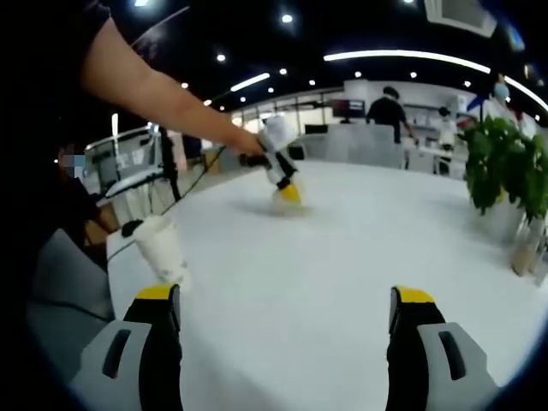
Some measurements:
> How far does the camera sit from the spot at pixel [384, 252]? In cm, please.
28.4 cm from the camera.
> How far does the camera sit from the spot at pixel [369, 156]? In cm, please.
99.5 cm from the camera.
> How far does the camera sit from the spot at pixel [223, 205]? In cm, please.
57.8 cm from the camera.
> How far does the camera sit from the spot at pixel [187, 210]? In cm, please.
57.8 cm from the camera.
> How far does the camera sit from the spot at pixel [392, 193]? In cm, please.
53.8 cm from the camera.
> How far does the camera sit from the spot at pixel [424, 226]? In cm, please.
33.3 cm from the camera.
